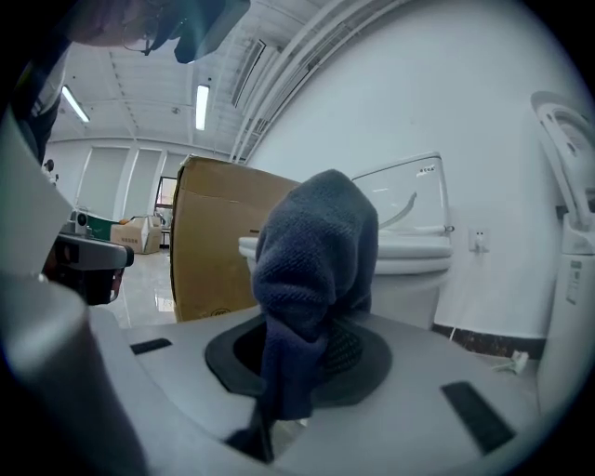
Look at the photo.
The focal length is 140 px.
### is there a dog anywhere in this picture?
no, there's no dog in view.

### Which of the spot at 283,157 and the spot at 390,161 is the camera farther from?
The spot at 283,157

### Given the cloth at 316,278 and the spot at 240,132, return the one closer to the camera.
The cloth at 316,278

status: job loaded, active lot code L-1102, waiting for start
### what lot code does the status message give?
it's L-1102

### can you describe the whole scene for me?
a dark blue cloth is bunched up over a black-rimmed opening in a grey surface, seen through a round fisheye view. behind it are a big cardboard box and a white toilet against a white wall. there are lights and pipes up on the ceiling, and some white equipment on the right.

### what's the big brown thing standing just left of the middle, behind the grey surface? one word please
box

